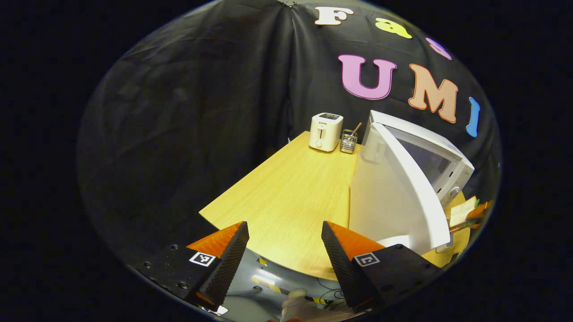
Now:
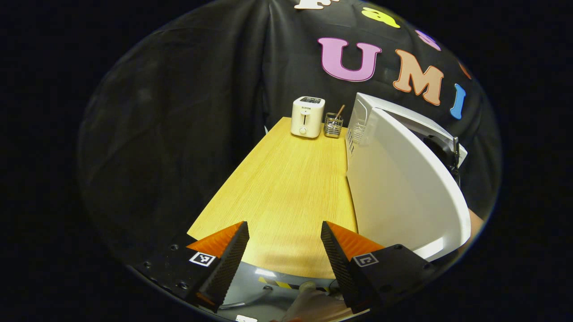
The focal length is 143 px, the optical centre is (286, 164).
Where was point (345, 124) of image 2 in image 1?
[359, 141]
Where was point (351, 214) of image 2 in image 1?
[345, 220]
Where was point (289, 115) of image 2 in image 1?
[308, 129]
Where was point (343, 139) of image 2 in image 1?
[356, 155]
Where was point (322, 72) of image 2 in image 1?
[342, 90]
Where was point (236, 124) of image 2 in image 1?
[261, 133]
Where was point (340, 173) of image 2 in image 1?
[346, 183]
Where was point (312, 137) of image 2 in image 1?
[327, 151]
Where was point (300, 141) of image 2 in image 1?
[315, 153]
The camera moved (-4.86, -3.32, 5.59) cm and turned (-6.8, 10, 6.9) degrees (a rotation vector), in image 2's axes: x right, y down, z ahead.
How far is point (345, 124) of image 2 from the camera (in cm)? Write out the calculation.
Same point in image 1: (359, 141)
Lens distortion: too large to triangulate
Depth ≈ 75.2 cm
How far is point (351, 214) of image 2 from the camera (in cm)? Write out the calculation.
Same point in image 1: (345, 220)
Lens distortion: too large to triangulate
Depth ≈ 31.7 cm
